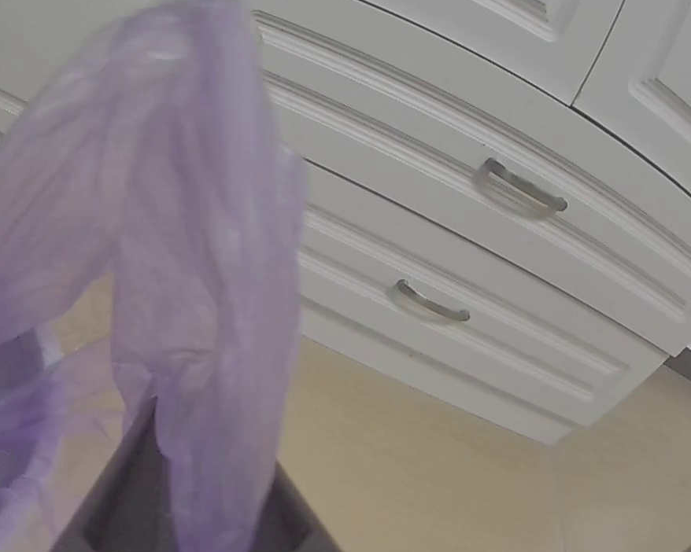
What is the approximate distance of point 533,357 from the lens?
60.7 centimetres

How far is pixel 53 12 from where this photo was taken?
350 millimetres

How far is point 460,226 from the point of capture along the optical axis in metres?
0.491

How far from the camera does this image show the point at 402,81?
401 mm

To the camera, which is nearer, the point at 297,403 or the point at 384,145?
the point at 384,145

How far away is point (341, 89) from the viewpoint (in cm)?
40.6

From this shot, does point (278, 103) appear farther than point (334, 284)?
No

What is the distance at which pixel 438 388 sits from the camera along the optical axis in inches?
26.25

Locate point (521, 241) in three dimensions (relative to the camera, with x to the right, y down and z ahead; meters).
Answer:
(0.208, -0.033, 0.496)

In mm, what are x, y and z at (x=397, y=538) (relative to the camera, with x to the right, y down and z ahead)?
(81, 311, 481)

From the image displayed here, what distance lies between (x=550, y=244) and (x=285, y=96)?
352 mm

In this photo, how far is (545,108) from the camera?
0.408 m

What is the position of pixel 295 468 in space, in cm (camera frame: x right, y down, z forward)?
(-4.6, 22.6, 47.8)

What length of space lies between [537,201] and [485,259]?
0.091 meters

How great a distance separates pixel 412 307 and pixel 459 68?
0.302 meters

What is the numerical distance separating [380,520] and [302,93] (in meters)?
0.499

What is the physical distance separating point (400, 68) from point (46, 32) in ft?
1.481

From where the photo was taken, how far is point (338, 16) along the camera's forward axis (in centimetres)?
36.3

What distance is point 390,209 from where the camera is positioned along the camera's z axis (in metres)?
0.487

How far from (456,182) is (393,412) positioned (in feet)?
1.121

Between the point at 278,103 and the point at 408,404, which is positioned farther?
the point at 408,404
